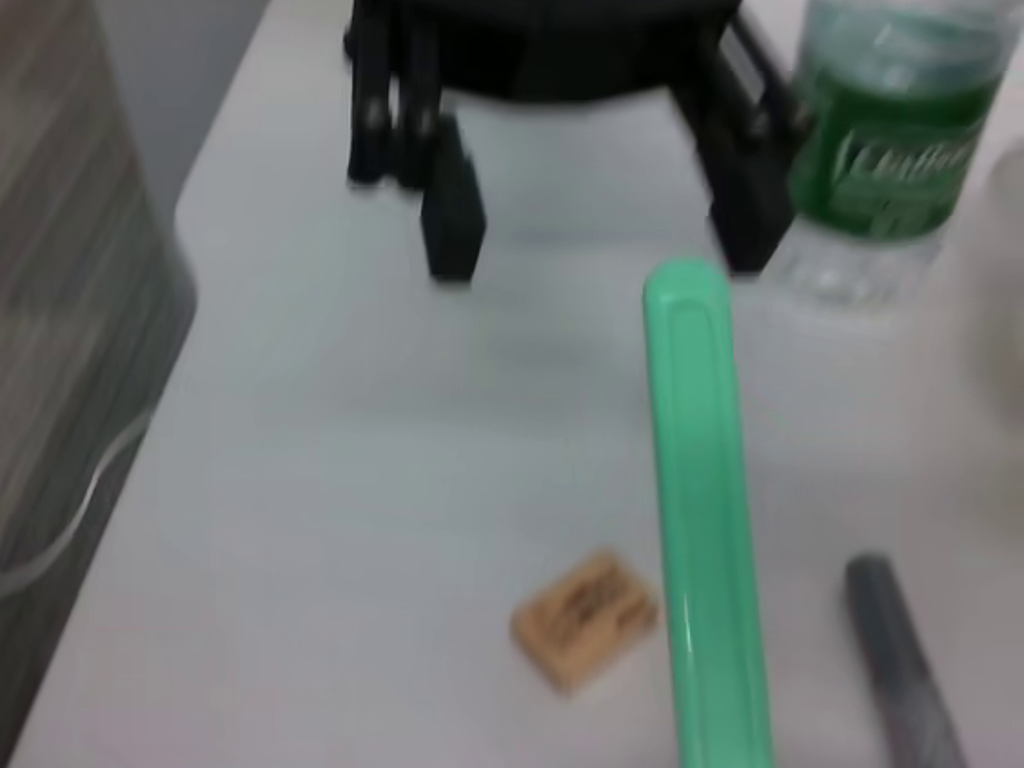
The eraser: how wide?
0.023 m or so.

Let me know the depth of the eraser.
I'd estimate 0.274 m.

The eraser, length end to end?
It comes to about 0.035 m.

